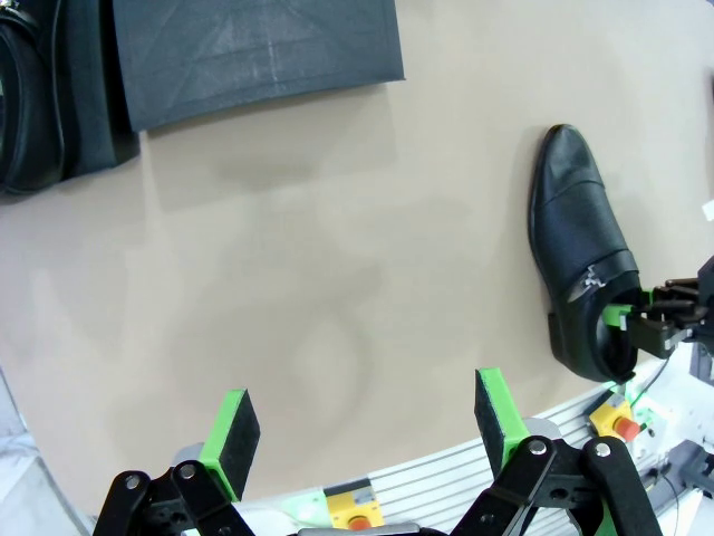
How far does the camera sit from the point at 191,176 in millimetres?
328

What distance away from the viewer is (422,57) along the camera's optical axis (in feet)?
1.145

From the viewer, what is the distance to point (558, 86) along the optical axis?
1.253 ft

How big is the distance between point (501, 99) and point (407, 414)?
342mm

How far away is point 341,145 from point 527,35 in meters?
0.250

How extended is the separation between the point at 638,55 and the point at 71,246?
71.2cm

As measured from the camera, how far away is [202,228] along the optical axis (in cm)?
33.7

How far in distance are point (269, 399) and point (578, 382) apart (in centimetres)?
37.6

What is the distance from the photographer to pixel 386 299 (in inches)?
15.04

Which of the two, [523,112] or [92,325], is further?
[523,112]

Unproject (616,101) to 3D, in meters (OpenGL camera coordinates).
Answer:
(0.321, 0.217, -0.401)

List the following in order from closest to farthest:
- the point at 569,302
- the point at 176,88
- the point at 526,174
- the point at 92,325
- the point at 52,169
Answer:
the point at 52,169, the point at 176,88, the point at 92,325, the point at 569,302, the point at 526,174

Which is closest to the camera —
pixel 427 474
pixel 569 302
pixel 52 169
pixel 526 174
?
pixel 52 169

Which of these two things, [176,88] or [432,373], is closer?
[176,88]

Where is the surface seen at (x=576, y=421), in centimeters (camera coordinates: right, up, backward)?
(40.0, -27.0, -63.9)

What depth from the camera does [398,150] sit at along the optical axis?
360 mm

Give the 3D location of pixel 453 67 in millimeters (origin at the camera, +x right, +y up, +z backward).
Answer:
(93, 204, -356)

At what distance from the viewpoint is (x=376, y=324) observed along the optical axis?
384mm

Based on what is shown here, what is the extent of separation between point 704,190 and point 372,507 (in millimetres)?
709

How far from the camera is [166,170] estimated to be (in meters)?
0.322

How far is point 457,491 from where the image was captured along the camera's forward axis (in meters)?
0.613

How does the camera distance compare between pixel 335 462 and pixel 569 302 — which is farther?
pixel 335 462

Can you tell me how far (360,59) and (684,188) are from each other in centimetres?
50.8
